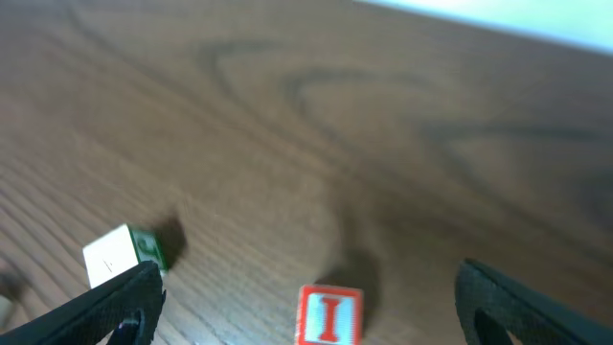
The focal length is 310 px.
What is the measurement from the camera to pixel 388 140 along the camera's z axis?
212mm

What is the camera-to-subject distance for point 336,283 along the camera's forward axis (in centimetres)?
18.4

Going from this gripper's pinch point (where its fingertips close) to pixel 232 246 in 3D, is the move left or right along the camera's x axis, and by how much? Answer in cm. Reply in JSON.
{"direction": "left", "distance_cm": 4.6}

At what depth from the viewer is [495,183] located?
0.620 ft

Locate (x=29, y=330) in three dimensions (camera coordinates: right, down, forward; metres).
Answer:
(-0.053, 0.031, 0.059)

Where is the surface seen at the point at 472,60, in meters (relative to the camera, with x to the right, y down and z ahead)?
(0.122, -0.079, 0.223)

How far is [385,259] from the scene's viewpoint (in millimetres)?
184

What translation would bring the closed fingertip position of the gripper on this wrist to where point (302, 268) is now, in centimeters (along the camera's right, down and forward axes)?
(-0.1, 2.5, 9.6)

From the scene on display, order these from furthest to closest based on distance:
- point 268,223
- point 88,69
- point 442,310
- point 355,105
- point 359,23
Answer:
point 88,69, point 359,23, point 355,105, point 268,223, point 442,310

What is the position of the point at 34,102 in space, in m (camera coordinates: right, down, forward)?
(-0.251, -0.064, 0.286)

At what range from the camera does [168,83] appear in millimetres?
265

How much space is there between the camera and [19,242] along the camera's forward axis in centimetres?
23.2

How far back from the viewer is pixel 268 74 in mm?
250

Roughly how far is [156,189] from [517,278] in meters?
0.238

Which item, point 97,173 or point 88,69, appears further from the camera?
point 88,69

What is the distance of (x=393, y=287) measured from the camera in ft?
0.584

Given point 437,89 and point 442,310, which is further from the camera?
point 437,89

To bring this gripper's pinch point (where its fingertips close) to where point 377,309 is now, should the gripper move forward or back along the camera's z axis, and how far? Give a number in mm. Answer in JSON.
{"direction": "forward", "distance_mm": 80}

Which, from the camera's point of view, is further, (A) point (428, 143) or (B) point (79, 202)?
(B) point (79, 202)

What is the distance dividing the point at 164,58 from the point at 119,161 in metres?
0.101

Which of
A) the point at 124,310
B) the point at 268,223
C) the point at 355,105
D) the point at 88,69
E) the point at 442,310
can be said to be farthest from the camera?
the point at 88,69

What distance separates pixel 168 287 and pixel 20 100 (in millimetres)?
246

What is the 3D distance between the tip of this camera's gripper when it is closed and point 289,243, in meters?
0.104

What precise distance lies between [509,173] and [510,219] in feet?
0.095

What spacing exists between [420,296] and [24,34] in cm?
44.7

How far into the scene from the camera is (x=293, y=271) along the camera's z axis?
19.1 cm

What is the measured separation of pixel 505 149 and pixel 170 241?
0.229 meters
